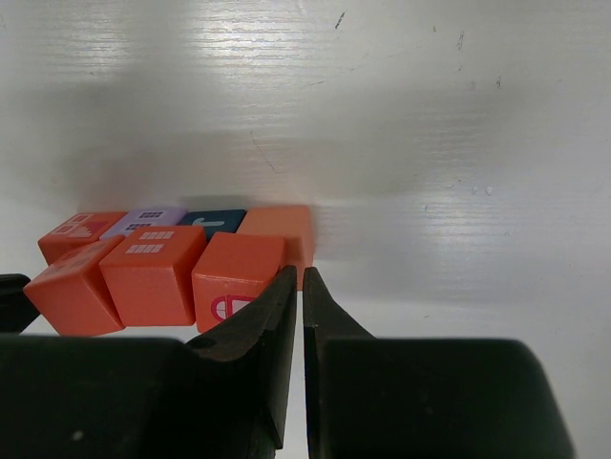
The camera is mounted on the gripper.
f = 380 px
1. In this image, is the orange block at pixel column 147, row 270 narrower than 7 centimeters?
yes
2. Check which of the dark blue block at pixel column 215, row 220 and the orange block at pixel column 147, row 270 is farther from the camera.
The dark blue block is the farther one.
